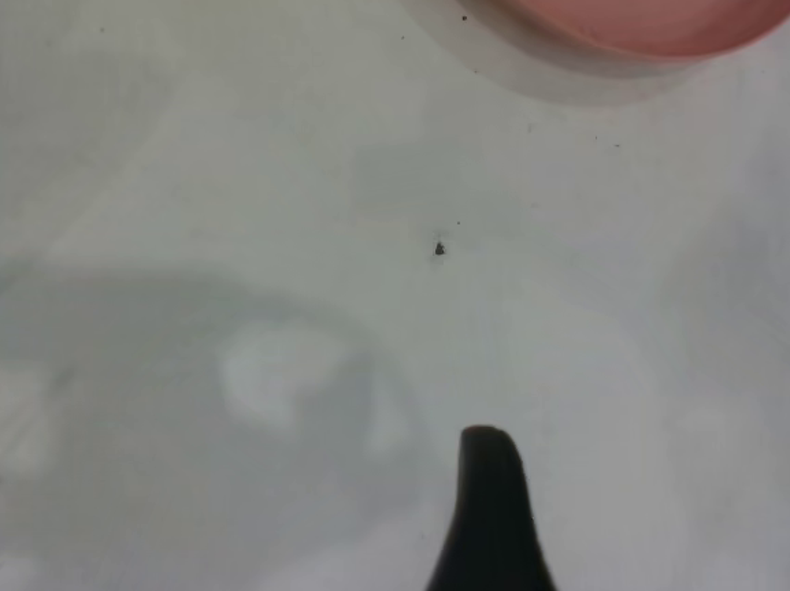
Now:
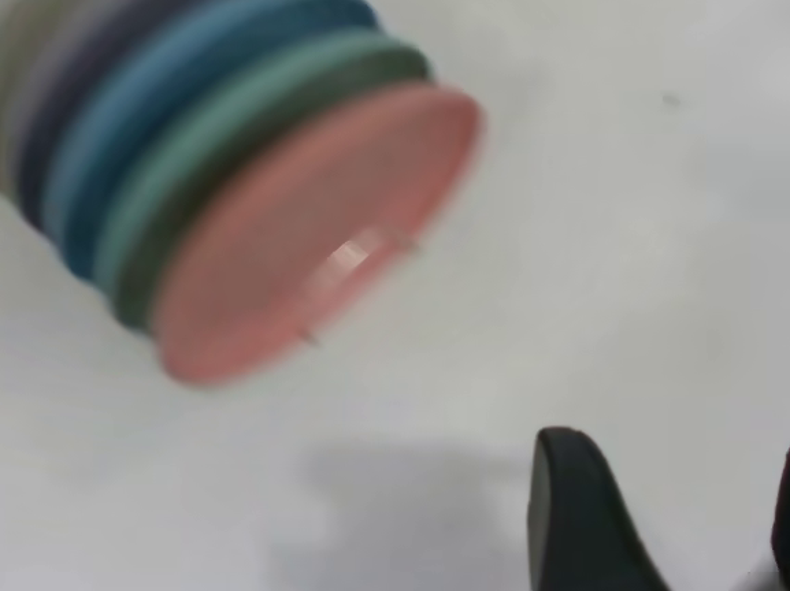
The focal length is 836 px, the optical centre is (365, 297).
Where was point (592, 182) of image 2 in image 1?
[309, 367]
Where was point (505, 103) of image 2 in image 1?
[175, 211]
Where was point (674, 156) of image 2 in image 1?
[436, 332]
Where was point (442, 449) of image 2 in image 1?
out of view
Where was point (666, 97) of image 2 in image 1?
[433, 235]
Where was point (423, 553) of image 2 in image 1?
out of view
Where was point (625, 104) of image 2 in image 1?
[371, 238]
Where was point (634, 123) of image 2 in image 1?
[383, 272]
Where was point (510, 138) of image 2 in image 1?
[178, 277]
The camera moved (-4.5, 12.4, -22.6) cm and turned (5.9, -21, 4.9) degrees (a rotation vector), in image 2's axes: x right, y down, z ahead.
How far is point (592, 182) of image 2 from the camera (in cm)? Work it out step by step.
In image 1: (309, 367)
Lens distortion: small
Without the rotation = (309, 367) rotated by (-5.9, 21, -4.9) degrees = (635, 452)
Shift in y = 452 - 182 = 270 px
Pixels from centre = 452 - 297 = 155 px
Depth = (focal length × move down - pixels from centre × move ahead) / shift = (836 × 12.4 - 155 × (-22.6)) / 270 = (10366.4 - (-3503)) / 270 = 13869.4 / 270 = 51.4 cm
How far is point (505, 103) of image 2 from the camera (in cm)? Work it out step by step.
In image 1: (175, 211)
Lens distortion: small
Without the rotation = (175, 211) rotated by (-5.9, 21, -4.9) degrees = (483, 302)
Shift in y = 302 - 103 = 199 px
Pixels from centre = 302 - 297 = 5 px
Depth = (focal length × move down - pixels from centre × move ahead) / shift = (836 × 12.4 - 5 × (-22.6)) / 199 = (10366.4 - (-113)) / 199 = 10479.4 / 199 = 52.7 cm
